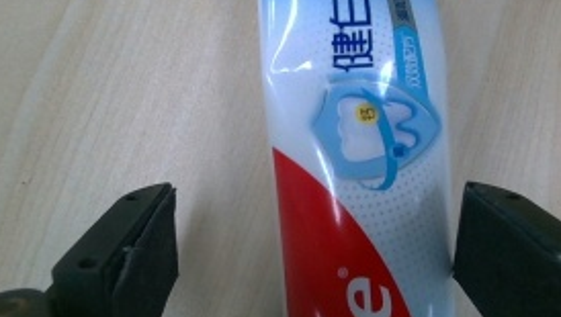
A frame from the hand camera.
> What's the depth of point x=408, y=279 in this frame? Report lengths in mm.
99 millimeters
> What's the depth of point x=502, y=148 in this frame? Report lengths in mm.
138 millimeters
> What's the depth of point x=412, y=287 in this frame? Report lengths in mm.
99 millimeters
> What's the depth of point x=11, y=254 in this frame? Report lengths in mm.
120 millimeters
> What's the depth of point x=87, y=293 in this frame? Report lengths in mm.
63 millimeters
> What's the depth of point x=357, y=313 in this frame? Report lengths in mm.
96 millimeters
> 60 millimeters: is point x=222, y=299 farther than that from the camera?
Yes
